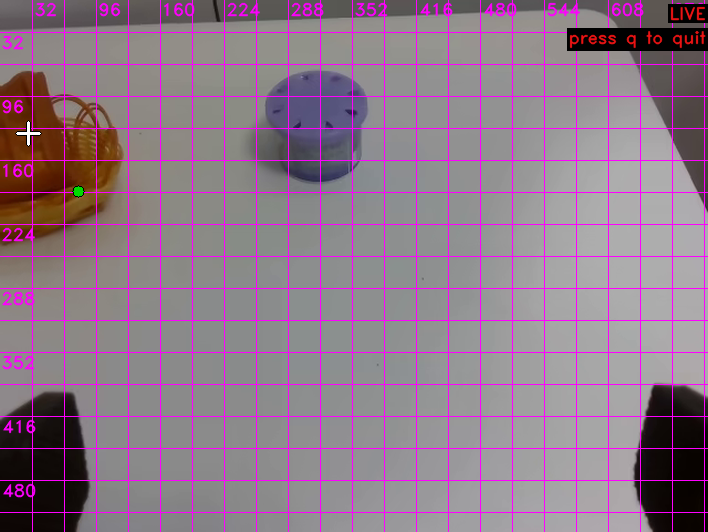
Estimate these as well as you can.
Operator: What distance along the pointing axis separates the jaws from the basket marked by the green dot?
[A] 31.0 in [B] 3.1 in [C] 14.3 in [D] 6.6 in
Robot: C
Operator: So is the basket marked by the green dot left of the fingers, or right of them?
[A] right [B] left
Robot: B
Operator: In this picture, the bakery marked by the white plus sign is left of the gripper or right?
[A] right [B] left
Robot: B
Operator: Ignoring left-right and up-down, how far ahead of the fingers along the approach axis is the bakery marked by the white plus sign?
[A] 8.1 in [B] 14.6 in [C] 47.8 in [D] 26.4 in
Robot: B
